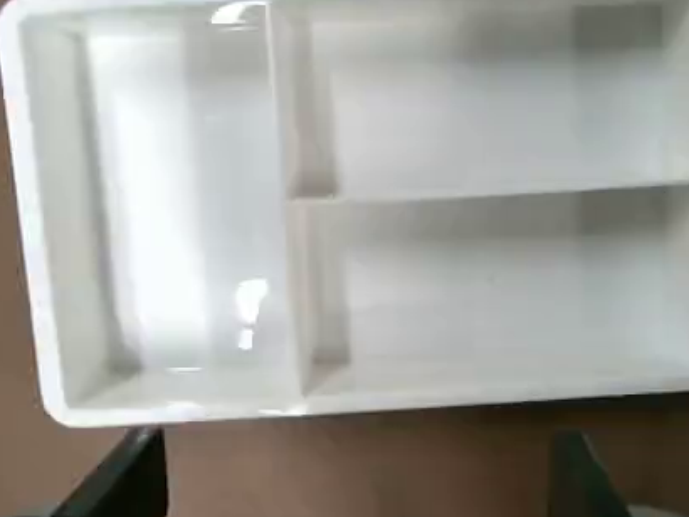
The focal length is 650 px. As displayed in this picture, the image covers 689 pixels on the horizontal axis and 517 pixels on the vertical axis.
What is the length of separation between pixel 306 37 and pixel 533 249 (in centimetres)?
11.5

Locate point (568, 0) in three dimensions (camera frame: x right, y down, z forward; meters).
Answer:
(0.078, -0.090, 0.218)

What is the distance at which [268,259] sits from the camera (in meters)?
0.251

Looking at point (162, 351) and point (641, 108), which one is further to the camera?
point (162, 351)

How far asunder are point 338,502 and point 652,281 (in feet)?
0.495

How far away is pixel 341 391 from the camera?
0.752 ft

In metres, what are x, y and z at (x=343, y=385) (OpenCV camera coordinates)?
(0.000, 0.045, 0.233)

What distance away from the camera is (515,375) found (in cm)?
22.9

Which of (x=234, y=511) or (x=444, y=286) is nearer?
(x=444, y=286)

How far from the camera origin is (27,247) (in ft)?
0.732

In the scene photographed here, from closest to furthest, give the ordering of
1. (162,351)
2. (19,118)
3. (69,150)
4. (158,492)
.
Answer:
(158,492) → (19,118) → (69,150) → (162,351)

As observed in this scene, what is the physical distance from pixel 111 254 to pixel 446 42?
0.149 m

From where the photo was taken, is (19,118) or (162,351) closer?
(19,118)

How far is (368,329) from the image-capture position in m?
0.252

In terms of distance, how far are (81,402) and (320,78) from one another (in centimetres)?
14.3

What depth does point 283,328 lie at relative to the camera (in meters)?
0.254

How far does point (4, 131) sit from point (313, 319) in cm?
13.6

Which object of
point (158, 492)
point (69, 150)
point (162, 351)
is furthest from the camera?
point (162, 351)

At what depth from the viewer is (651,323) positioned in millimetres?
242

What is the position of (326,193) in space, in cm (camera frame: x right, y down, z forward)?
(-0.6, -2.4, 24.4)

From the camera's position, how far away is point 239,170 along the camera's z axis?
0.247 m

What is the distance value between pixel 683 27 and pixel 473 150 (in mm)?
83

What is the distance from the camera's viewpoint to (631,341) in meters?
0.244
